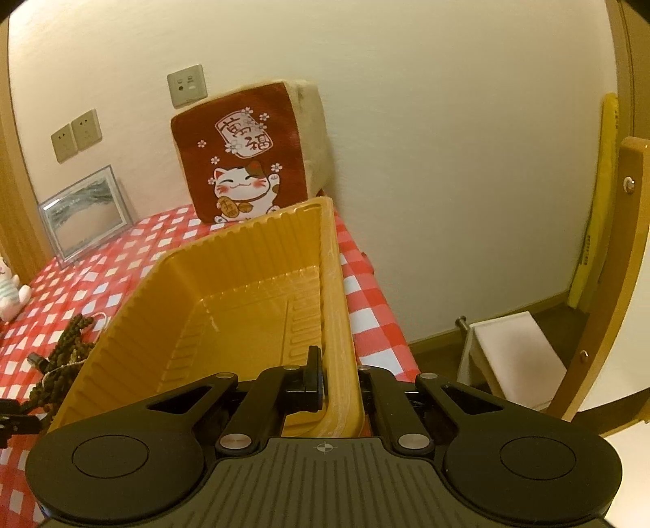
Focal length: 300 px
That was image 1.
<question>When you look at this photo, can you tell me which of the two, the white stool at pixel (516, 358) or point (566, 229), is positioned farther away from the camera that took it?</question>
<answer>point (566, 229)</answer>
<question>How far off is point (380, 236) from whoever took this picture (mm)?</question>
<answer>834</answer>
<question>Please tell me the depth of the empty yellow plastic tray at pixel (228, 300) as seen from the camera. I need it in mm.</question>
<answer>301</answer>
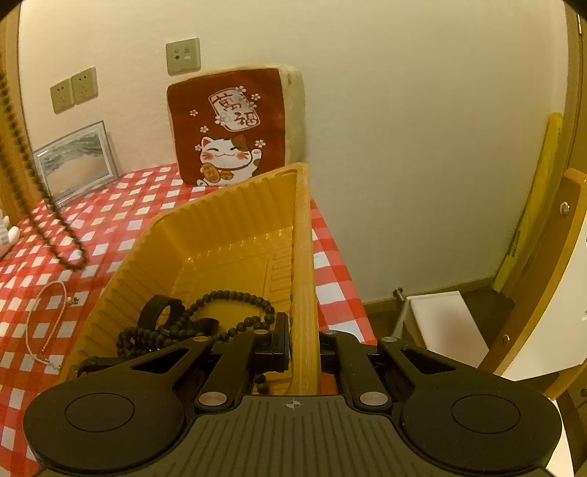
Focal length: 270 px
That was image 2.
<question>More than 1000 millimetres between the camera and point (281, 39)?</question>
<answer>nope</answer>
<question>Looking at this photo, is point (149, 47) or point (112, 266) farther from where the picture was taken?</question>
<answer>point (149, 47)</answer>
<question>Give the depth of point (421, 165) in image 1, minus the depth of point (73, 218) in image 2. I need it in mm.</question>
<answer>274</answer>
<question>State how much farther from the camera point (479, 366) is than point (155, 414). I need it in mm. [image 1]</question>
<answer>714</answer>
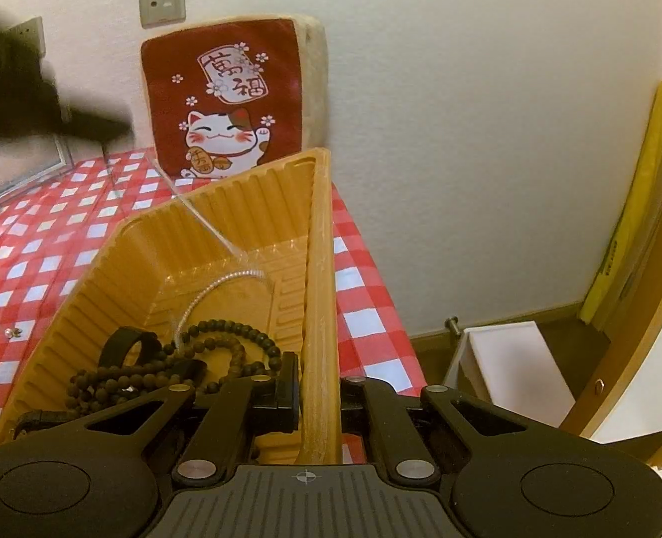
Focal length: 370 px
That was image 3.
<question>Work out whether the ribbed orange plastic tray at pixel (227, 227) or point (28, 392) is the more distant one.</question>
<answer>ribbed orange plastic tray at pixel (227, 227)</answer>
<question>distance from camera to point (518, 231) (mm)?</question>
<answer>995</answer>
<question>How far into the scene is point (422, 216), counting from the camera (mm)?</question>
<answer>897</answer>
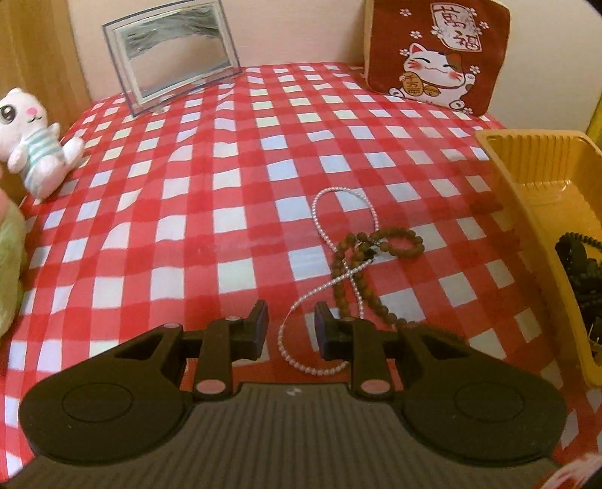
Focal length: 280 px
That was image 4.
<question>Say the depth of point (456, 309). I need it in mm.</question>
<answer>179</answer>
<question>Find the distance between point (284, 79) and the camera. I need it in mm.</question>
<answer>443</answer>
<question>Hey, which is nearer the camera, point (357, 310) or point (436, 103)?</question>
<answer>point (357, 310)</answer>
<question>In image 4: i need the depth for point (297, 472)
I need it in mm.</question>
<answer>35</answer>
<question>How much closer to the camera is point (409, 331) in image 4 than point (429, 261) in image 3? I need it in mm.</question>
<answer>906</answer>
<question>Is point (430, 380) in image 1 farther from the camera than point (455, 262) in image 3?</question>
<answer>nope</answer>
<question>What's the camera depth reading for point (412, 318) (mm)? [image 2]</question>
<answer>824</answer>
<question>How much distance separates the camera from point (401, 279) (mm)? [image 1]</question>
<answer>927</answer>
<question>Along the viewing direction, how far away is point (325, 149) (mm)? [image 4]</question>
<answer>297</answer>
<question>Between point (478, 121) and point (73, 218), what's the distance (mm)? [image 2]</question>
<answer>1219</answer>
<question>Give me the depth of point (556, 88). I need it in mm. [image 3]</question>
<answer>737</answer>
